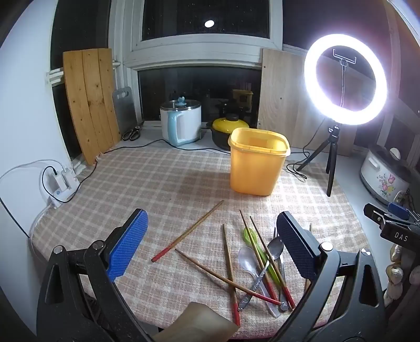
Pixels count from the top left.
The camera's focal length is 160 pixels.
Operator: real length of the tall yellow plastic bin at (x=258, y=164)? Answer in a sentence.
Robot: It measures roughly 17.4 cm.
Operator: What's the minimum gripper opening that fits around the tall yellow plastic bin at (x=258, y=164)? Tell me briefly.
Robot: 12.2 cm or so.
